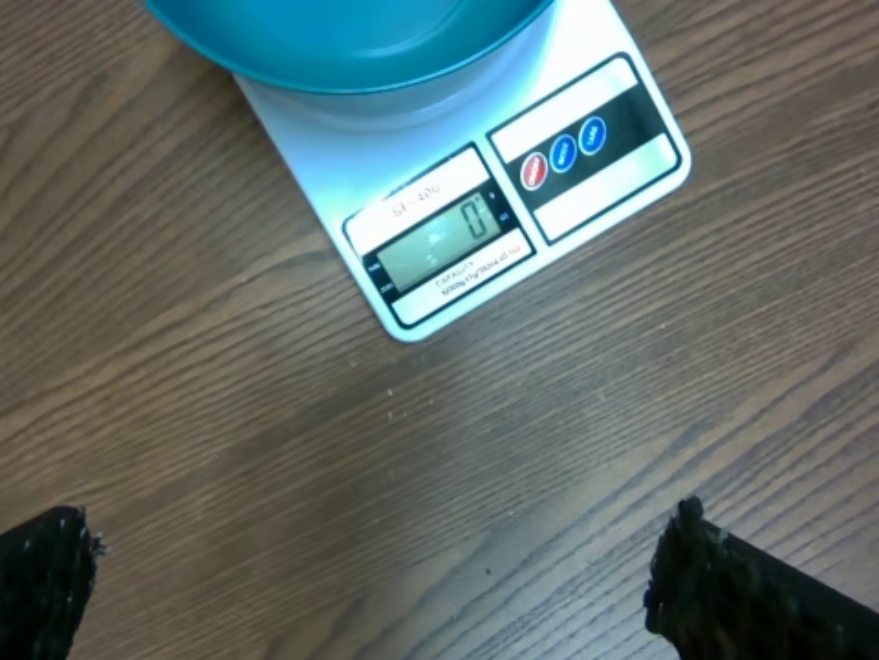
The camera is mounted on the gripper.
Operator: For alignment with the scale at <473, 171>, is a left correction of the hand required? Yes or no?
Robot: no
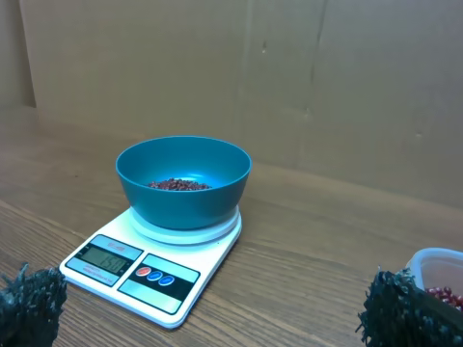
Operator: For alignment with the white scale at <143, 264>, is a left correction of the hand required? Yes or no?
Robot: yes
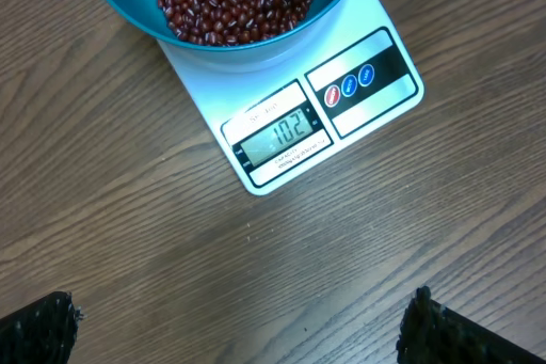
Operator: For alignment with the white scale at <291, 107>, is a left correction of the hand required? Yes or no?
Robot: no
